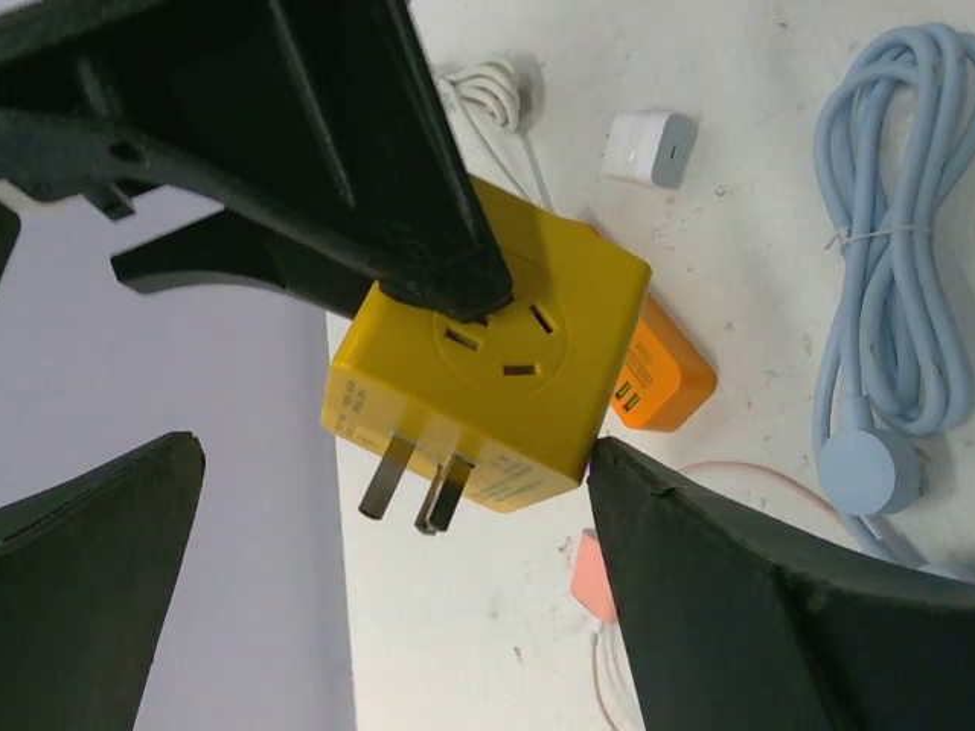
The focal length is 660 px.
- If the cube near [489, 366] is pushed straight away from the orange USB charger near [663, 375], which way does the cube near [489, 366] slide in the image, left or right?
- left
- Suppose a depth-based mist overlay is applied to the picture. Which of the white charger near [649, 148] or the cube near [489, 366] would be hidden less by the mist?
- the cube
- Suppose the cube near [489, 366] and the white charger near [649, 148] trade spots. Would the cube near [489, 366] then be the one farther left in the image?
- no
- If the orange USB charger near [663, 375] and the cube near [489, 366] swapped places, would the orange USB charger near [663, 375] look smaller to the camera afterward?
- no
